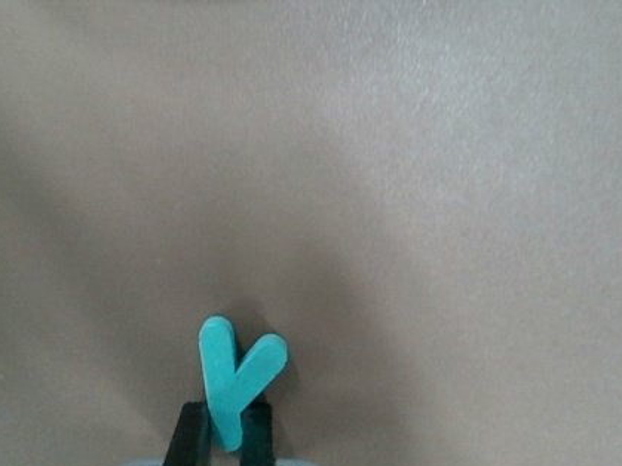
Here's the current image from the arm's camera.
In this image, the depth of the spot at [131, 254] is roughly 154mm.
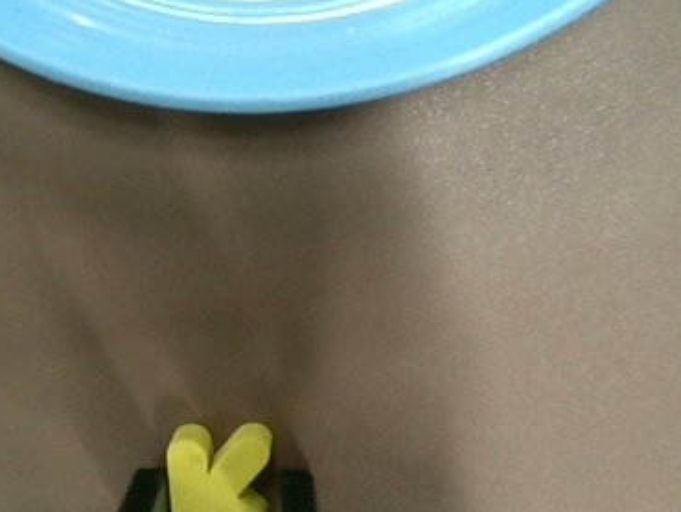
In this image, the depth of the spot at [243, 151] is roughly 143mm.
